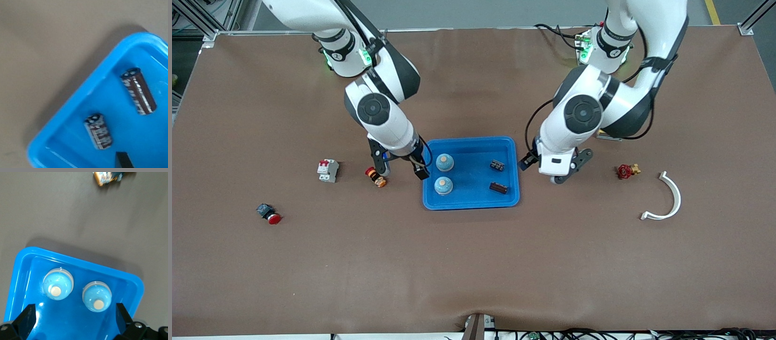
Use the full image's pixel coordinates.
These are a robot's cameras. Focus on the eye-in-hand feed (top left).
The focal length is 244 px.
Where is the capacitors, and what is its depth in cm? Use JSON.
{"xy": [98, 131], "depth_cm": 34.2}
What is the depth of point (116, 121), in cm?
36.8
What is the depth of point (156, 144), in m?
0.375
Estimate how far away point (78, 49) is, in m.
0.338
